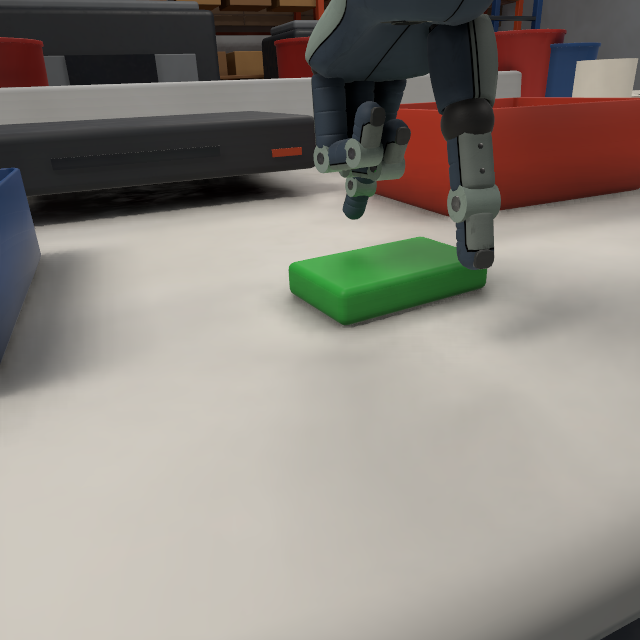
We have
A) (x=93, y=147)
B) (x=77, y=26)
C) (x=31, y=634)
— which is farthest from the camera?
(x=77, y=26)

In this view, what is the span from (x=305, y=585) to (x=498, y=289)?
0.662ft

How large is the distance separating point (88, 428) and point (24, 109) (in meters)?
1.116

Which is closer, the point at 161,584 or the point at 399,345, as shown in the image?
the point at 161,584

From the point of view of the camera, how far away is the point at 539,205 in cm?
45.9

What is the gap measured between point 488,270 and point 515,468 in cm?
17.7

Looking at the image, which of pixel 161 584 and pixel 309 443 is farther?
pixel 309 443

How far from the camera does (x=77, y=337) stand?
0.798 ft

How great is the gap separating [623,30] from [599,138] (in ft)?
24.628

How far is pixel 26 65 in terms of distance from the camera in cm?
119.7

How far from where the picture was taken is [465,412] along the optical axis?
0.580 feet

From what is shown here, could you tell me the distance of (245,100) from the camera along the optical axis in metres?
1.225

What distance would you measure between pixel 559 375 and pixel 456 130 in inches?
3.79

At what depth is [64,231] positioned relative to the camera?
1.427ft

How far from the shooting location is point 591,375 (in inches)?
7.70

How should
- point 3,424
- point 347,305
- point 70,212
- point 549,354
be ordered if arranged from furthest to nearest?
point 70,212, point 347,305, point 549,354, point 3,424

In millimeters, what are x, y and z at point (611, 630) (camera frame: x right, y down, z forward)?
(78, 83, 144)

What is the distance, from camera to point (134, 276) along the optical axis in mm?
321

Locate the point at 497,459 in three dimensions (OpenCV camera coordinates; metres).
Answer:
(0.051, 0.040, 0.154)

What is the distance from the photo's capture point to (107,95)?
1.111 meters

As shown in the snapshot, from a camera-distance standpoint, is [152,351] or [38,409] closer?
[38,409]

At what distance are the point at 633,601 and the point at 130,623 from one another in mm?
124

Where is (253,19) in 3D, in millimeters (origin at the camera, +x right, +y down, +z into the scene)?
(-820, -3706, 6625)
